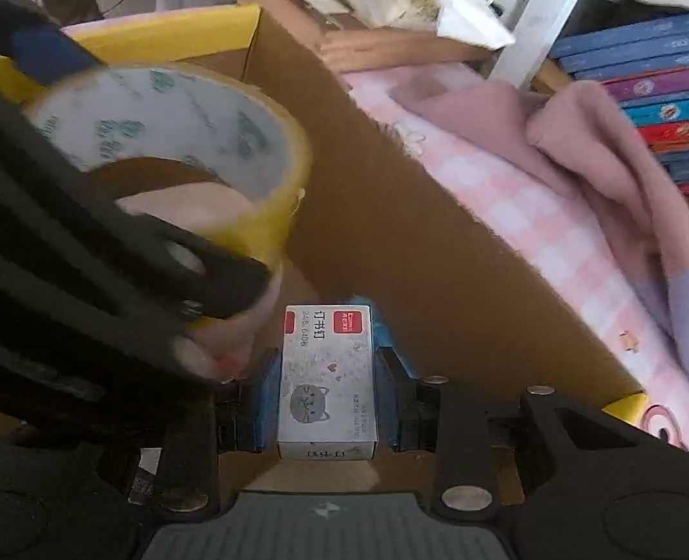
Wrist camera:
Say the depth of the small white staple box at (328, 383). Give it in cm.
The depth is 14cm.
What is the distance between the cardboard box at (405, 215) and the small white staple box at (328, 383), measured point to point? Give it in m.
0.08m
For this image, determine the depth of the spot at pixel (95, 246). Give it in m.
Roughly 0.06m from the viewpoint.
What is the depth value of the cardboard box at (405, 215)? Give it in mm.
Roughly 186mm.
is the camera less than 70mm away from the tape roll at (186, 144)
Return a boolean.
false
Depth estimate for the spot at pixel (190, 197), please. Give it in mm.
Estimated at 182mm.
